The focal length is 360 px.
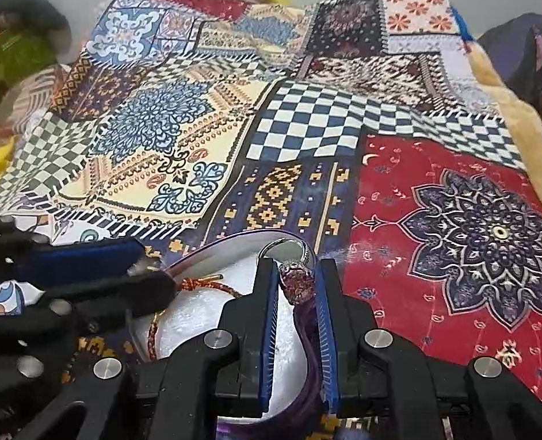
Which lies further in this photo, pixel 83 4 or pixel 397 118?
pixel 83 4

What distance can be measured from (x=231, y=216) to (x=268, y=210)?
0.082ft

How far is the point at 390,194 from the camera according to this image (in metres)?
0.214

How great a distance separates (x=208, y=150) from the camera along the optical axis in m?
0.280

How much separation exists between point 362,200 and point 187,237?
0.114m

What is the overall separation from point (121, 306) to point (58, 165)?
10.73 inches

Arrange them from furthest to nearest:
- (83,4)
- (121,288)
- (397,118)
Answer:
(83,4) → (397,118) → (121,288)

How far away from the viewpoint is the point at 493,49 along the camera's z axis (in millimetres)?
991

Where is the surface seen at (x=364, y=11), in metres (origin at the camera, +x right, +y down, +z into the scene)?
(0.166, -0.371, 0.542)

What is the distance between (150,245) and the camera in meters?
0.231

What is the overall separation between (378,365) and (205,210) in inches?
7.15

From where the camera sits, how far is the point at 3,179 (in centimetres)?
40.4

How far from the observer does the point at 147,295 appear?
0.413ft

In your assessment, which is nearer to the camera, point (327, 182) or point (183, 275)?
point (183, 275)

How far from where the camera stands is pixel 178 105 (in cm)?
32.4

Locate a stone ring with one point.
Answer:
[297,279]

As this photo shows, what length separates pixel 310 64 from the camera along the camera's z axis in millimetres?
504

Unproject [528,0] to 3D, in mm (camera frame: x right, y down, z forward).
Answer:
(1020, -843, 928)
